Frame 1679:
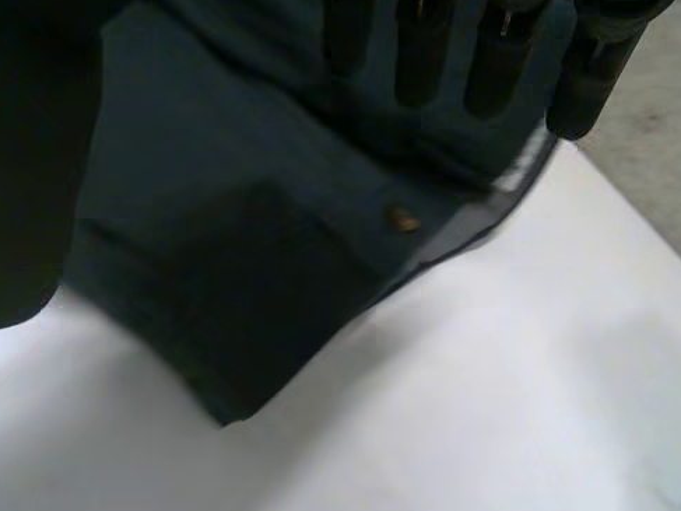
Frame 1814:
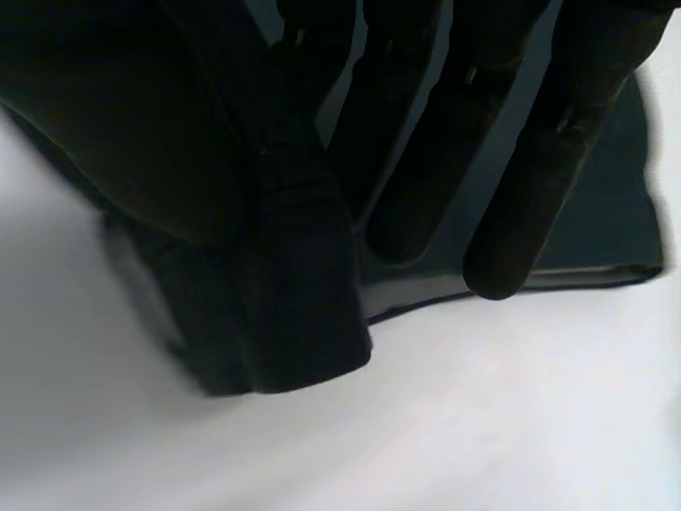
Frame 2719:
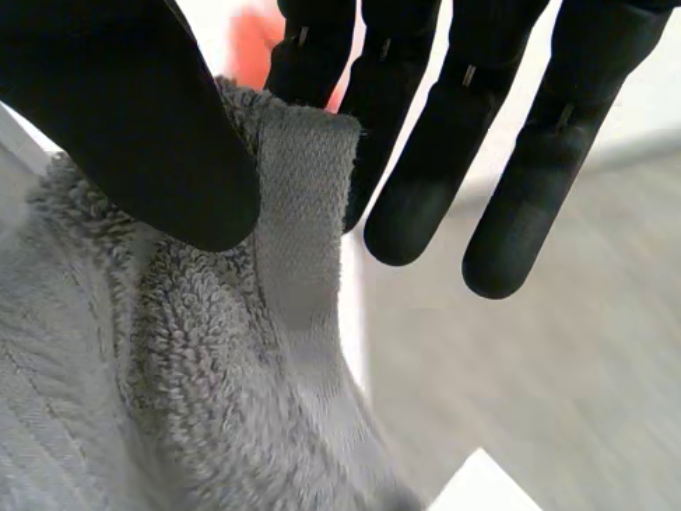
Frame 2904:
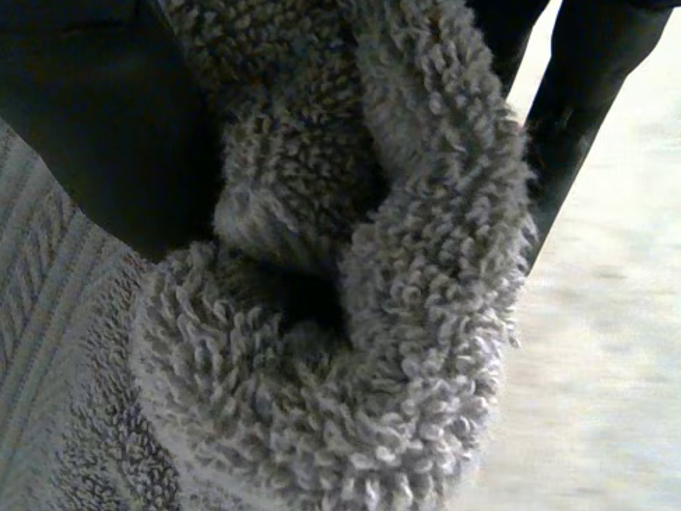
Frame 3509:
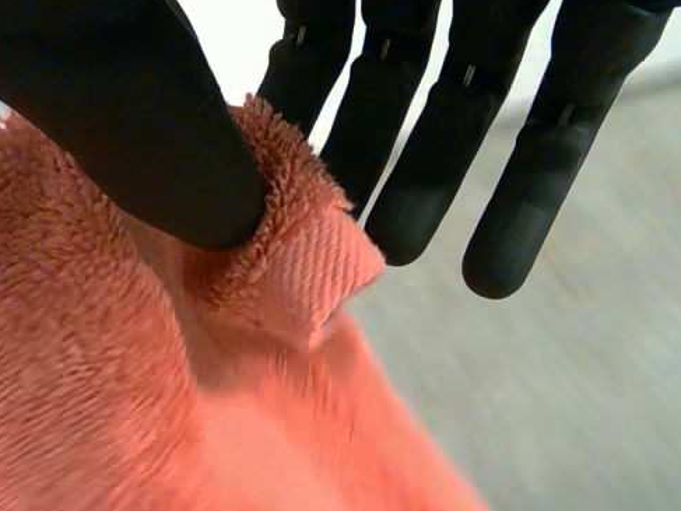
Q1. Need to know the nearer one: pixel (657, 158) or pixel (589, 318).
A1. pixel (589, 318)

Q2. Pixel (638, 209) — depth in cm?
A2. 70.4cm

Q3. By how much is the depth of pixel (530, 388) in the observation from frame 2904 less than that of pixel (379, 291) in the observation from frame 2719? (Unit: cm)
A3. 29.4cm

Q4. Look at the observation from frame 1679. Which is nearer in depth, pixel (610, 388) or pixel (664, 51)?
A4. pixel (610, 388)

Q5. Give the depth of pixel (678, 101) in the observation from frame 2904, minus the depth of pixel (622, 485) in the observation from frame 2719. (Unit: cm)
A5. 9.9cm

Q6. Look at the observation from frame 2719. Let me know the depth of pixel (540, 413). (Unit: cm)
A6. 63.6cm

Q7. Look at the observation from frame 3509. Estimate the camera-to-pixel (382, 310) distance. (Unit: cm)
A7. 70.2cm

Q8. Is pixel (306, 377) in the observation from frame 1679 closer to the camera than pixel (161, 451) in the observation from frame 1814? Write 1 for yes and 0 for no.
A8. 0

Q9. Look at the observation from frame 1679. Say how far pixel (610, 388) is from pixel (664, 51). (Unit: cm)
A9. 41.7cm

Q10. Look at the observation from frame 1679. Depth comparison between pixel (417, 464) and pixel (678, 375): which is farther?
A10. pixel (678, 375)

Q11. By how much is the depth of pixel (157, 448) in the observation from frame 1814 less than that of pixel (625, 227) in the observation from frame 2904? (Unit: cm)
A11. 41.7cm

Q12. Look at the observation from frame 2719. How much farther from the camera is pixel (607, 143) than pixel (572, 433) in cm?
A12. 23.8cm

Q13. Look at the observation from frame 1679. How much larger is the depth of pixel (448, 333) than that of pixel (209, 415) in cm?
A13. 10.1cm

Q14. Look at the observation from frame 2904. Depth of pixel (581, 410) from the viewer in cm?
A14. 54.1cm

